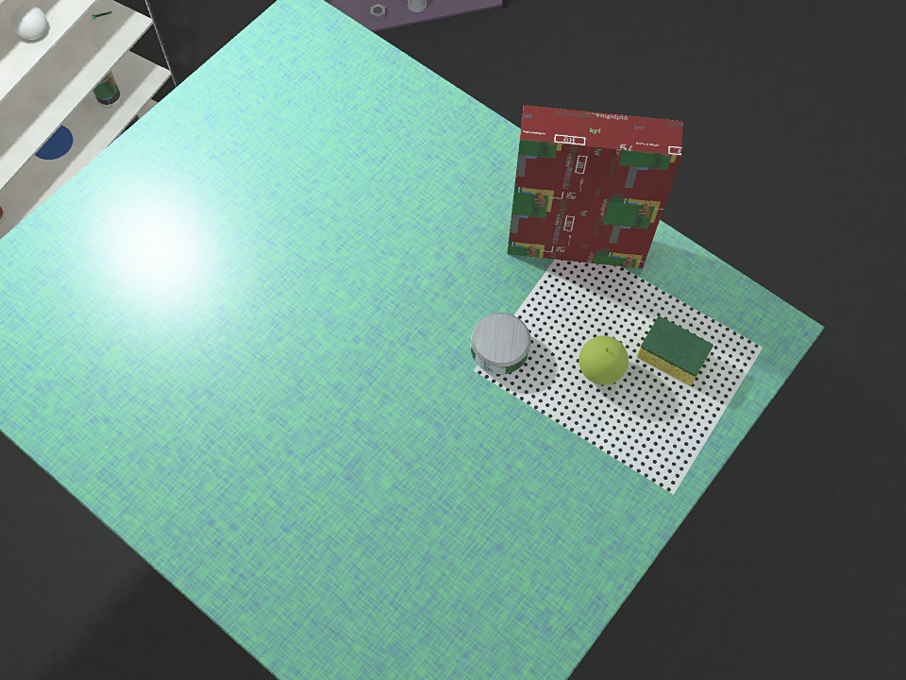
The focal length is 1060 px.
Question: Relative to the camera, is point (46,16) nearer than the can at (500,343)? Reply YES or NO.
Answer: NO

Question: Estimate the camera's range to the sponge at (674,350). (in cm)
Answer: 149 cm

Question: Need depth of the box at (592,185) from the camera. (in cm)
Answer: 141 cm

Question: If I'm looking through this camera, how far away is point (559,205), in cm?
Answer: 146 cm

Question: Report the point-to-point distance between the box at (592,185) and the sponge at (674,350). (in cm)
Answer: 27 cm

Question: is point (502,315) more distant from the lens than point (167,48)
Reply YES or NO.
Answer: NO

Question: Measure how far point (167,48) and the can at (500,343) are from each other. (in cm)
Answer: 174 cm

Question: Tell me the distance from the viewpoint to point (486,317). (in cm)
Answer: 151 cm

